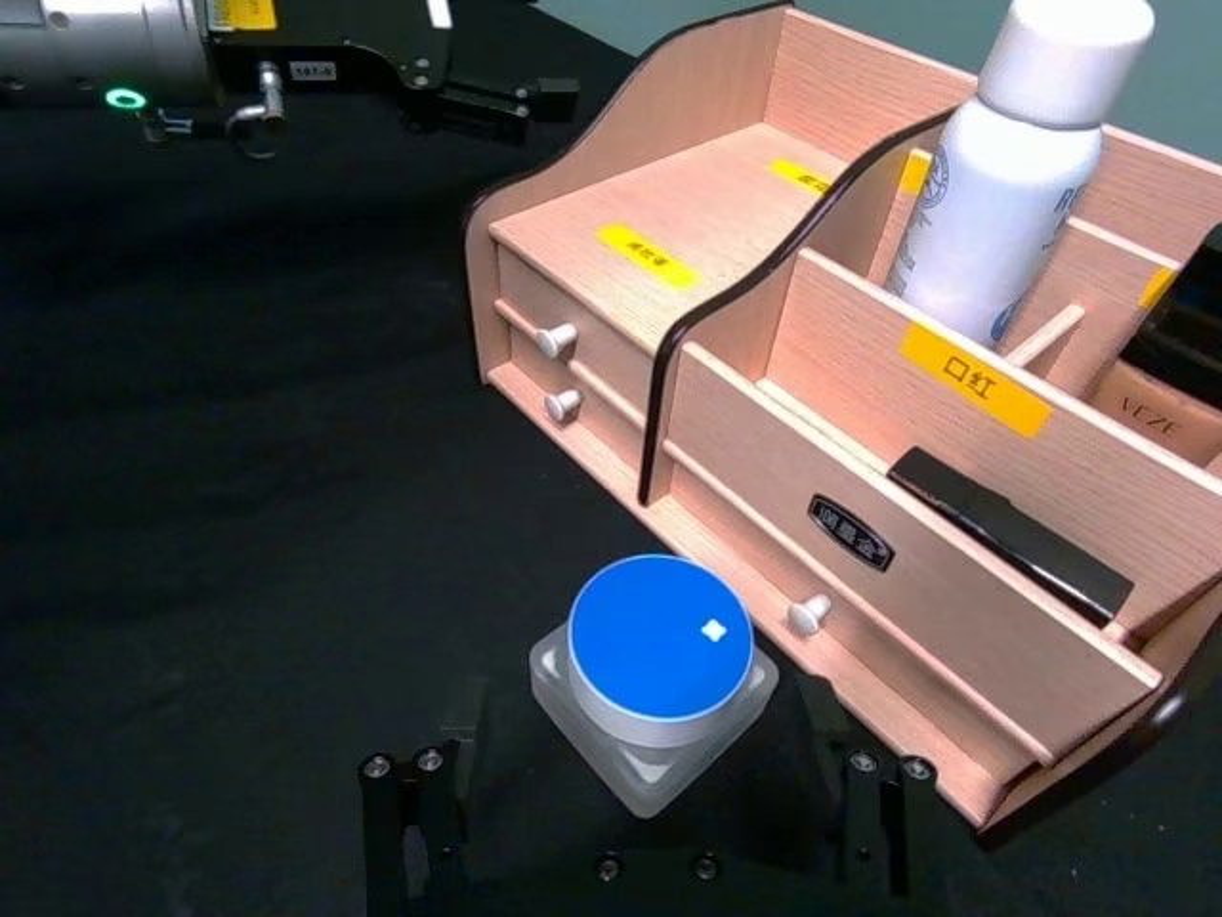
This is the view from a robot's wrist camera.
Question: Straight-line distance, the blue lid located at <659, 631> to the bottle located at <1016, 157>?
Answer: Roughly 166 millimeters.

Question: Does a 21 millimeters opening suffice to grasp the blue lid across its width?
Answer: No.

Question: Please tell me the depth of the blue lid as seen from the camera.
Answer: Close to 217 millimeters.

